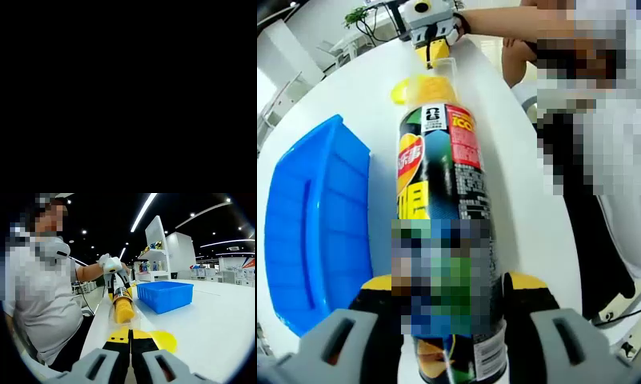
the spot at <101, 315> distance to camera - 266 mm
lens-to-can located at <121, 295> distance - 250 mm
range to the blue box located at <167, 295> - 222 mm
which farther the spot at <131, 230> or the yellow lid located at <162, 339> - the spot at <131, 230>
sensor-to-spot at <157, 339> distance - 126 mm
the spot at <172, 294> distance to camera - 226 mm
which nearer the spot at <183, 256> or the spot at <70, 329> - the spot at <70, 329>
